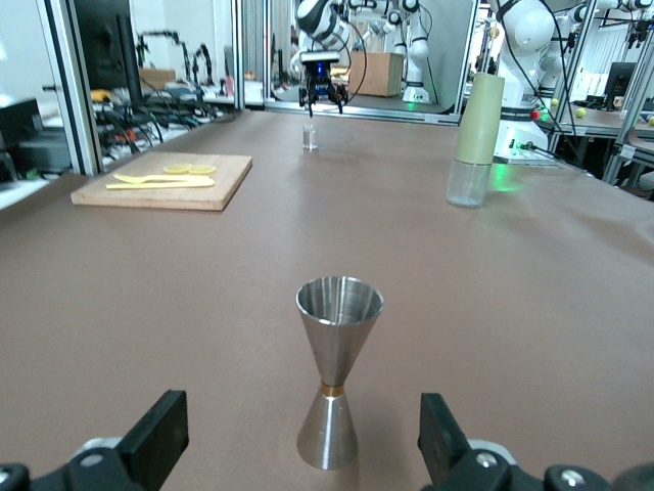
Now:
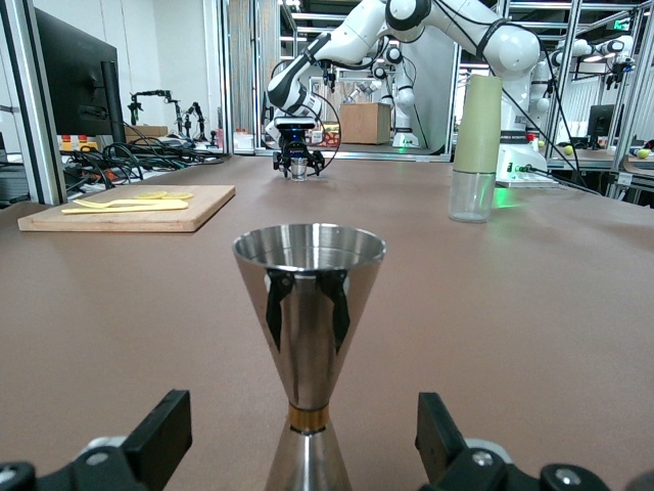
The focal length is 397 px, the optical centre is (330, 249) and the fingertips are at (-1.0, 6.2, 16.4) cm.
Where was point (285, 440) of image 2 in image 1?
[318, 401]
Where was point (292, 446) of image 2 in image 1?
[322, 405]
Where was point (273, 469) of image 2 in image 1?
[309, 414]
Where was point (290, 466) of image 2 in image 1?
[320, 416]
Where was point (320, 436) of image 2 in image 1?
[341, 401]
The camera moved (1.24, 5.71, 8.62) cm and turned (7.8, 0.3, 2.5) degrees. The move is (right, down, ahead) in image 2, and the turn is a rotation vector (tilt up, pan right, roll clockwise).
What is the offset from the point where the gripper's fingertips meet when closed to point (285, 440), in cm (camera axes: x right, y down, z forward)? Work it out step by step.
Same point in image 1: (318, 401)
Lens distortion: small
Without the rotation = (318, 401) rotated by (-7.8, -0.3, -2.5) degrees = (323, 467)
Disparity in x = 323 - 285 = 38 px
Pixels from centre = 323 - 330 = -7 px
Depth = (focal length × move right - pixels from centre × move ahead) / disparity = (397 × 1.24 - (-7) × 8.62) / 38 = (492.28 - (-60.34)) / 38 = 552.62 / 38 = 14.5 cm
Right of the camera = (x - centre x) × depth / focal length = (285 - 330) × 14.5 / 397 = -1.6 cm
Down from the camera = (y - centre y) × depth / focal length = (440 - 249) × 14.5 / 397 = 7.0 cm
From the fingertips = (right, down, depth) - fingertips = (-1.6, 7.0, 14.5) - (-1.0, 6.2, 16.4) = (-0.6, 0.8, -1.9) cm
Between the fingers? yes
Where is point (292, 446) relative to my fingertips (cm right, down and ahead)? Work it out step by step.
Same point in image 1: (322, 405)
Lens distortion: small
Without the rotation = (322, 405) rotated by (-7.8, -0.3, -2.5) degrees = (328, 472)
Disparity in x = 328 - 292 = 36 px
Pixels from centre = 328 - 330 = -2 px
Depth = (focal length × move right - pixels from centre × move ahead) / disparity = (397 × 1.24 - (-2) × 8.62) / 36 = (492.28 - (-17.24)) / 36 = 509.52 / 36 = 14.2 cm
Right of the camera = (x - centre x) × depth / focal length = (292 - 330) × 14.2 / 397 = -1.4 cm
Down from the camera = (y - centre y) × depth / focal length = (446 - 249) × 14.2 / 397 = 7.0 cm
From the fingertips = (right, down, depth) - fingertips = (-1.4, 7.0, 14.2) - (-1.0, 6.2, 16.4) = (-0.4, 0.8, -2.2) cm
Between the fingers? yes
